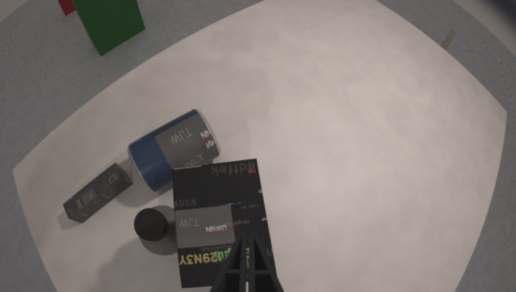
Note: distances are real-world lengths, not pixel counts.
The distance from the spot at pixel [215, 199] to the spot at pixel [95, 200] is 25.9 cm.
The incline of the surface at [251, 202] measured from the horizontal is 0°.
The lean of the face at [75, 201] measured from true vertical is 90°.
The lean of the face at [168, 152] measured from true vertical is 60°.
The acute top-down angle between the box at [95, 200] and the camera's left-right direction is 41°.
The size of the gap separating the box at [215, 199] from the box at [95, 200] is 13.2 cm.
